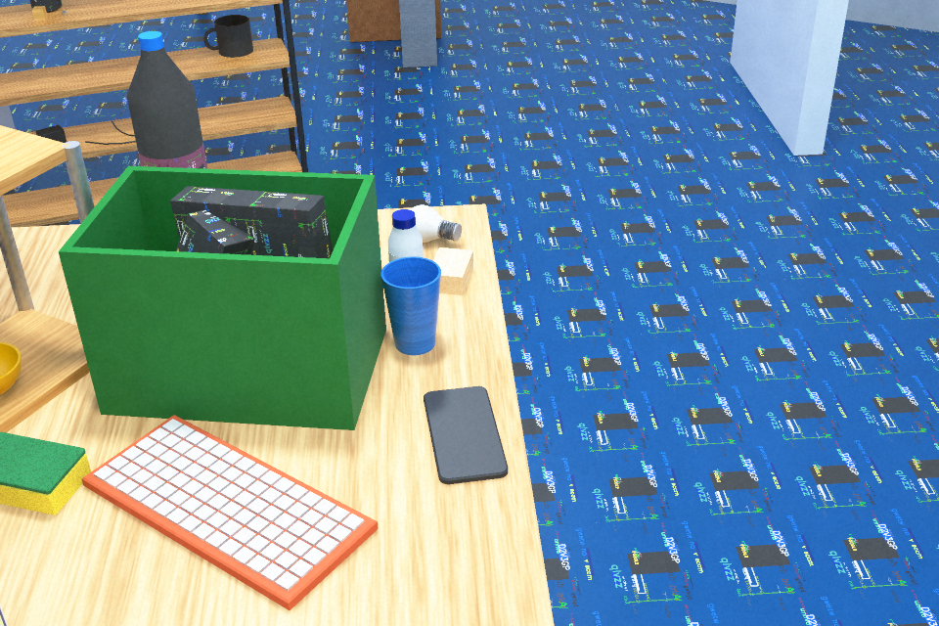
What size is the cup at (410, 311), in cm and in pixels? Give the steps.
Actual span ≈ 12.0 cm
Edge pixels: (410, 256), (410, 354)
Span in pixels = 354 - 256 = 98 px
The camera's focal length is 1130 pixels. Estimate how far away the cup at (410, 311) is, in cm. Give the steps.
Distance from the camera = focal length × actual span / span in pixels = 1130 × 12.0 / 98 = 138.4 cm
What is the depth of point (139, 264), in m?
1.18
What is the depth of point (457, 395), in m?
1.31
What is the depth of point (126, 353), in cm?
125.0
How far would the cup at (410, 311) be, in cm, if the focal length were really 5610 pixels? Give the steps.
Distance from the camera = focal length × actual span / span in pixels = 5610 × 12.0 / 98 = 686.9 cm
